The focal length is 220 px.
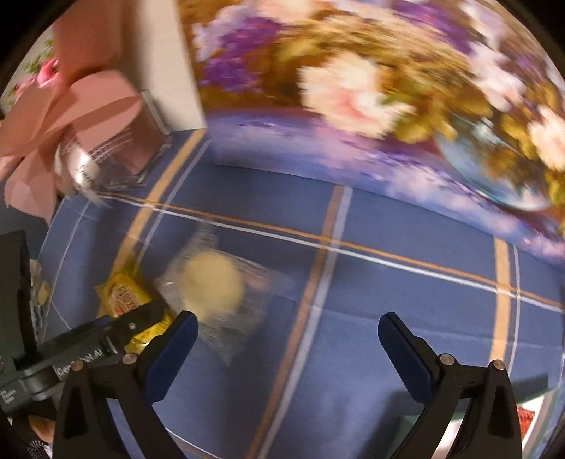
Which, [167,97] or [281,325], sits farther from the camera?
[167,97]

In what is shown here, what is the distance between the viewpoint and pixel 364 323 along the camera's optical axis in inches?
6.17

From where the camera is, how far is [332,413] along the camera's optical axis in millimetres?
130

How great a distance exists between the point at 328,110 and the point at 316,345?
189 millimetres

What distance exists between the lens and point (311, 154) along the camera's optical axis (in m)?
0.192

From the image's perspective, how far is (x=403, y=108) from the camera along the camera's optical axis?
0.399 ft

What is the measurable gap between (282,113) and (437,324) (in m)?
0.229

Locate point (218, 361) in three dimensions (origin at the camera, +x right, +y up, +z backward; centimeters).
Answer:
(-5.6, -9.5, -15.7)

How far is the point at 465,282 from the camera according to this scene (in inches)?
6.04

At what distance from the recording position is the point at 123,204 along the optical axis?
25.1cm

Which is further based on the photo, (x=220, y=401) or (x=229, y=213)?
(x=229, y=213)

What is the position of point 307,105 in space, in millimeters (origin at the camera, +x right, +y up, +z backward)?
(18, 119, -151)

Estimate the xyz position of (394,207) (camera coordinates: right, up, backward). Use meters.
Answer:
(0.108, 0.041, -0.194)

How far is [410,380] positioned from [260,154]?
0.226 metres

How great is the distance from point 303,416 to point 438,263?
17.7 centimetres

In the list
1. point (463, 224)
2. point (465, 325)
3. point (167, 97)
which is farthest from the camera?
point (167, 97)

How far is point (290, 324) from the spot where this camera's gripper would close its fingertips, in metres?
0.042

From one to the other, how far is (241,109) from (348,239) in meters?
0.158

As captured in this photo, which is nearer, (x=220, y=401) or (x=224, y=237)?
(x=220, y=401)

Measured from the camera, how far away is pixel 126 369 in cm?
5.3

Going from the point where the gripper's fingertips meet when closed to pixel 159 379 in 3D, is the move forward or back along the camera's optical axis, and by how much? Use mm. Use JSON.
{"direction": "back", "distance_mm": 68}

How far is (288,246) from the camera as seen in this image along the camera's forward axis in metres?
0.191

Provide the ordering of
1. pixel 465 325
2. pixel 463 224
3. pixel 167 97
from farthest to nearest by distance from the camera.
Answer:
1. pixel 167 97
2. pixel 463 224
3. pixel 465 325

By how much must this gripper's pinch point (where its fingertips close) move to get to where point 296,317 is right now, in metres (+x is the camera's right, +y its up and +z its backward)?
(0.007, -0.019, -0.037)

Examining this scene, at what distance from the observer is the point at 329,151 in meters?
0.182

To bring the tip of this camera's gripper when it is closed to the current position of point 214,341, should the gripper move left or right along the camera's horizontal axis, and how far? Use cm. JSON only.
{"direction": "left", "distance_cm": 6.1}

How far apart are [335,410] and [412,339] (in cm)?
10.5
